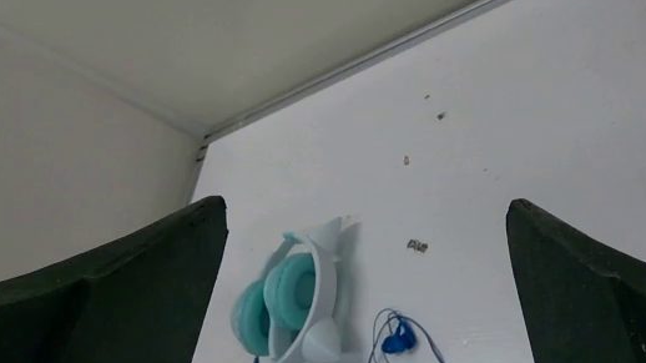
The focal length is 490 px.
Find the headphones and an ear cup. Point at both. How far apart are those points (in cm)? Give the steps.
Headphones: at (282, 322), depth ≈ 54.1 cm
Ear cup: at (291, 280), depth ≈ 55.5 cm
Difference in the image plane ≈ 4.4 cm
Depth difference = 55.5 - 54.1 = 1.4 cm
Distance = √(difference in the image plane² + depth difference²) = √(4.4² + 1.4²) = 4.6 cm
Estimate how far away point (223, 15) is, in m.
0.77
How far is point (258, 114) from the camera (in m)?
0.94
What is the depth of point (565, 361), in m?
0.10
